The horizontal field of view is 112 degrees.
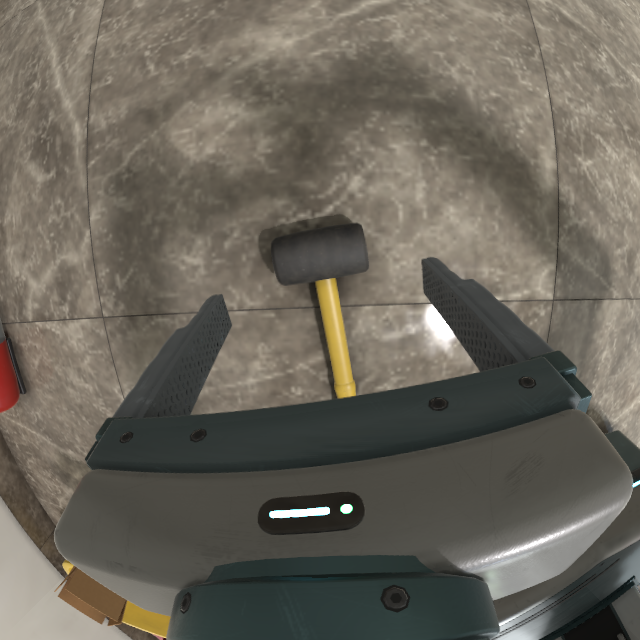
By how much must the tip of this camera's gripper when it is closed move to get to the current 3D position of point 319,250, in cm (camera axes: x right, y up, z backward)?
(-0.3, 5.4, -12.3)

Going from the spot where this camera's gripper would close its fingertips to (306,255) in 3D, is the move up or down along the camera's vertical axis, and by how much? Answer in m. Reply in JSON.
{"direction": "up", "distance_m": 0.049}

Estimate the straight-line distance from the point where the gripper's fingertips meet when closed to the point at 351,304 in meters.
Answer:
0.20

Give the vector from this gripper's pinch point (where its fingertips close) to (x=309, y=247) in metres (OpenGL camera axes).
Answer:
(-0.013, 0.057, -0.124)

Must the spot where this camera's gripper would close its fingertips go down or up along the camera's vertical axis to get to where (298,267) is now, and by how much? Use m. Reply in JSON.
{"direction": "up", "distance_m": 0.037}

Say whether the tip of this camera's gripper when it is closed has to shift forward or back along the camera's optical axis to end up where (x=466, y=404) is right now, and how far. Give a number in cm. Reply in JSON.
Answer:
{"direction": "back", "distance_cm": 14.0}

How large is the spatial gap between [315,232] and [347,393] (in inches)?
7.99

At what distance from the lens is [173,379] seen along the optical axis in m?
0.13

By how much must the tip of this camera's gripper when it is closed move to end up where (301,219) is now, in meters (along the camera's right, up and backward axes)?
(-0.024, 0.102, -0.168)

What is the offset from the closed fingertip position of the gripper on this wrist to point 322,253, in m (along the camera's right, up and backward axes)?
(0.000, 0.051, -0.123)

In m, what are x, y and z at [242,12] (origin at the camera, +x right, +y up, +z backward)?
(-0.103, 0.409, -0.291)

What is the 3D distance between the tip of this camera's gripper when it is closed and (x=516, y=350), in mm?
131

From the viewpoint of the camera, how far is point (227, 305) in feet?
1.34

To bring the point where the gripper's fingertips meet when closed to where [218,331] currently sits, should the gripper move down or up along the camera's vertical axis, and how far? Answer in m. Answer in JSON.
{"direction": "down", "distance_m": 0.024}

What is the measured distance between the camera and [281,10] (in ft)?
0.95

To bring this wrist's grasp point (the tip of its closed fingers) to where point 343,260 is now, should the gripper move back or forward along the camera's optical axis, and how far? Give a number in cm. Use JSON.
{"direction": "forward", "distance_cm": 12.6}

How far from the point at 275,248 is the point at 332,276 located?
68mm

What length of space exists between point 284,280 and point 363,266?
0.09 meters

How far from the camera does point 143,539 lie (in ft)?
0.15

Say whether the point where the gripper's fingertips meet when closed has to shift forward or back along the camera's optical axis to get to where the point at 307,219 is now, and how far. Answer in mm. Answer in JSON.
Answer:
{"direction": "forward", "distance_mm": 168}
